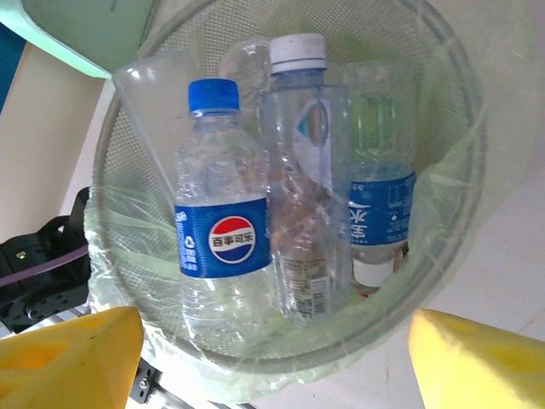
Input: Could you estimate how far the spot at pixel [21, 289] is from the camera?
Output: About 29.4cm
Input: For the spot at pixel [139, 299] and the spot at pixel [484, 142], whose distance to the camera is larger?
Output: The spot at pixel [139, 299]
Input: Farther one, the spot at pixel [480, 209] or the spot at pixel [306, 60]?
Output: The spot at pixel [306, 60]
